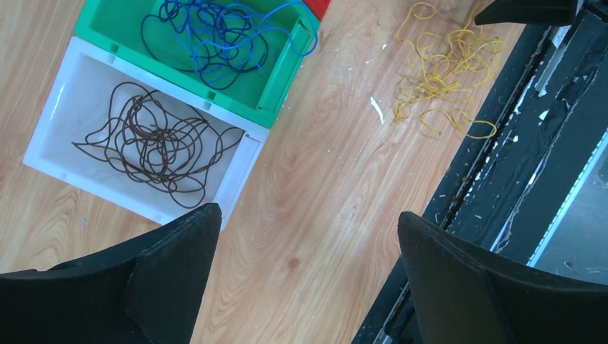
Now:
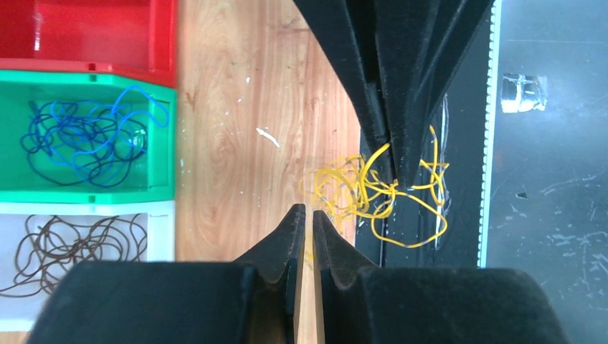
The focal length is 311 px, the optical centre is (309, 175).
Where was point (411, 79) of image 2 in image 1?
moved
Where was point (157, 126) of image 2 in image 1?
[291, 52]
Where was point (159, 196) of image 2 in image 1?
[262, 120]
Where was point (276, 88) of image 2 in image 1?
[406, 67]
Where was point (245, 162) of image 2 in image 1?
[345, 124]
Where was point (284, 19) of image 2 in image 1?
[444, 4]
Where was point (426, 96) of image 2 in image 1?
moved
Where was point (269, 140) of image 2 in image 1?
[377, 114]
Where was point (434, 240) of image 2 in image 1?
hidden
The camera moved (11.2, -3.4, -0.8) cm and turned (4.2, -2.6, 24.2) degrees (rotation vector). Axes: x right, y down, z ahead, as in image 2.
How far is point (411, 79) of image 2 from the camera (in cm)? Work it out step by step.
In image 1: it moved, so can't triangulate
Estimated depth ≈ 8.6 cm
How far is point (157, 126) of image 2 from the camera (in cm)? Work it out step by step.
In image 1: (291, 52)
Lens distortion: small
Corrected for the turn = (291, 52) rotated by (-4.2, 2.6, -24.2) degrees = (262, 92)
Shift in x = 262 - 157 = 105 px
Pixels from centre = 262 - 309 = -47 px
Depth = (focal length * move right - pixels from centre * move ahead) / shift = (311 * 11.2 - (-47) * (-0.8)) / 105 = (3483.2 - 37.6) / 105 = 3445.6 / 105 = 32.8 cm
